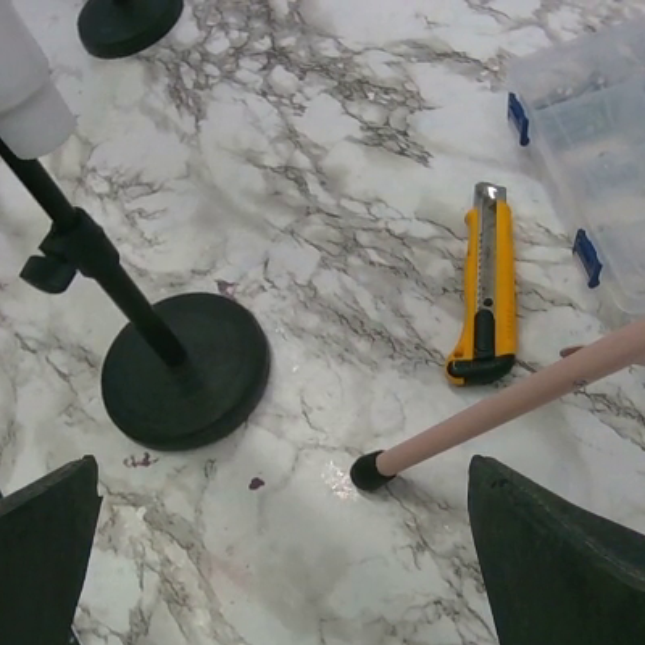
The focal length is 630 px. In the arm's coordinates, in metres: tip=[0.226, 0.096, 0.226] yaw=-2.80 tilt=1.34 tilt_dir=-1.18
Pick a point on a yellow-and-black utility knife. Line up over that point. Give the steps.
Yellow-and-black utility knife: at (481, 358)
Where the gripper would land: (391, 606)
Offset right in the picture: about 0.063 m
Offset up in the picture: about 0.130 m
Picture right, in the arm's axes = (cos(yaw), sin(yaw)) = (cos(-2.80), sin(-2.80)) = (-0.942, -0.335)
Picture up, in the arm's axes = (-sin(yaw), cos(yaw)) = (0.335, -0.942)
Move = offset right * picture right + offset up * picture up = 0.063 * (-0.942, -0.335) + 0.130 * (0.335, -0.942) = (-0.016, -0.144) m
Target = tip + move = (0.226, 0.096) + (-0.016, -0.144) = (0.210, -0.048) m
Distance to move = sqrt((-0.016)^2 + (-0.144)^2) = 0.145 m
Already lined up (within 0.02 m)? 0.145 >= 0.02, so no
